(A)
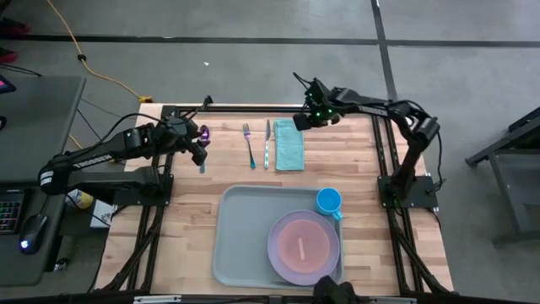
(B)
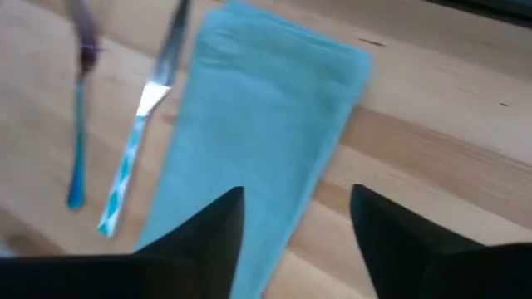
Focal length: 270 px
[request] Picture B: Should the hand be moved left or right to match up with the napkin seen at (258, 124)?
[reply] Left, as far as I can tell.
